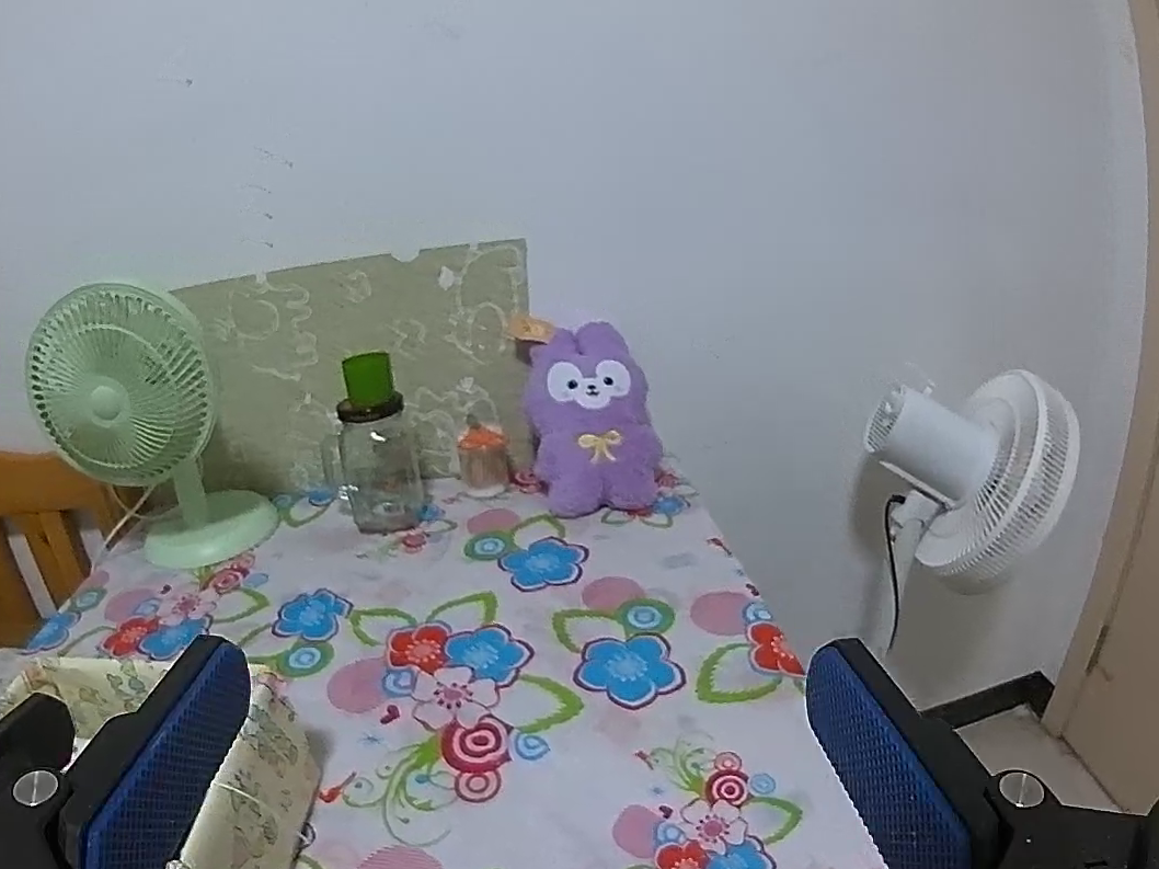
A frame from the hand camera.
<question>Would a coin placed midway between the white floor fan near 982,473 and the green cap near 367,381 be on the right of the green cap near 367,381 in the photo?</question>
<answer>Yes</answer>
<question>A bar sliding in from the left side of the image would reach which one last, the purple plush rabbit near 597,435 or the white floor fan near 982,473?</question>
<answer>The white floor fan</answer>
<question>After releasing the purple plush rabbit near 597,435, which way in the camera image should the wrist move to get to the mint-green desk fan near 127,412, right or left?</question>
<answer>Left</answer>
